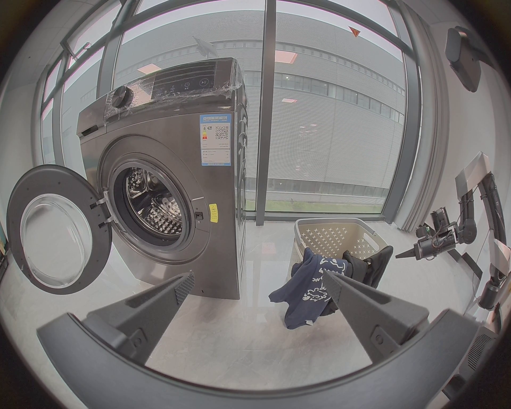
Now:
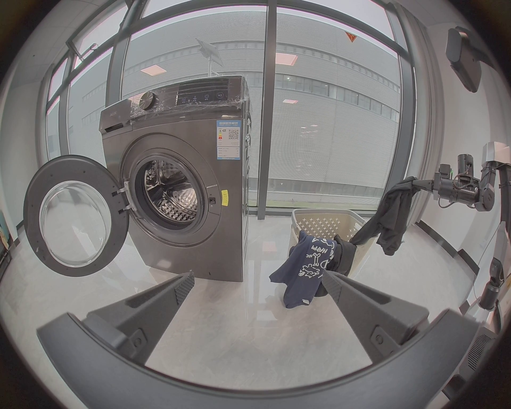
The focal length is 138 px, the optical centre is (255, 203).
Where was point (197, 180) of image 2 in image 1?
[179, 191]
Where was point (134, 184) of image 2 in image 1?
[113, 194]
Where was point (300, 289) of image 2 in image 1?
[303, 312]
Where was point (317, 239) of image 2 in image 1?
[325, 260]
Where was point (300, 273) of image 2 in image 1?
[305, 297]
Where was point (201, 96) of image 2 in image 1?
[181, 85]
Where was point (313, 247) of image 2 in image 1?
[321, 270]
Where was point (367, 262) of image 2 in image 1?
hidden
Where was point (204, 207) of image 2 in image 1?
[190, 223]
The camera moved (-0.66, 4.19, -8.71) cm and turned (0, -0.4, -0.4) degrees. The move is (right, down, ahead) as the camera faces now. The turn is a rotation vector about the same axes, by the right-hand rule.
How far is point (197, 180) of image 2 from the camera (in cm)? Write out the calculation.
In image 1: (179, 191)
Lens distortion: too large to triangulate
Estimated depth ~ 42.3 cm
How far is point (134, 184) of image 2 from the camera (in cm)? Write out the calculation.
In image 1: (113, 194)
Lens distortion: too large to triangulate
Estimated depth ~ 42.5 cm
